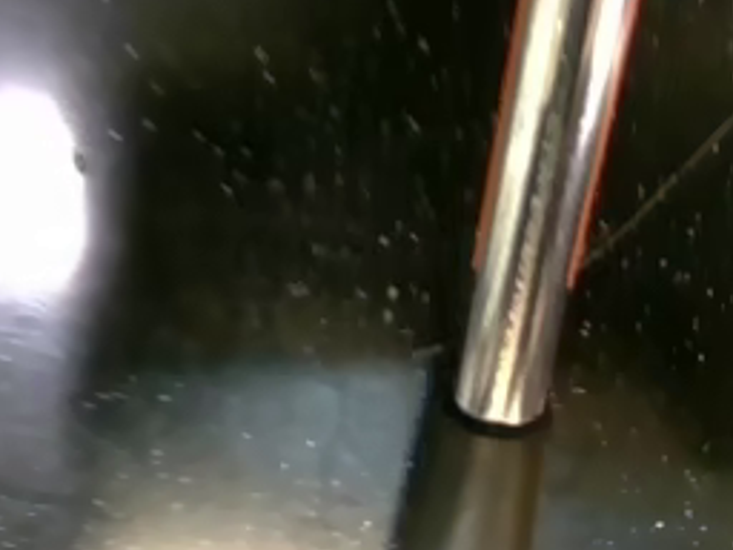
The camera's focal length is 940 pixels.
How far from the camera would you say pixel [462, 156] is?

0.098m.

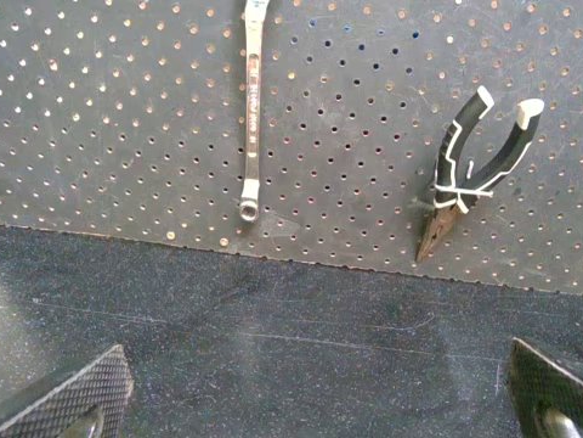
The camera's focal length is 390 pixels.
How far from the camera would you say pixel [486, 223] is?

0.345m.

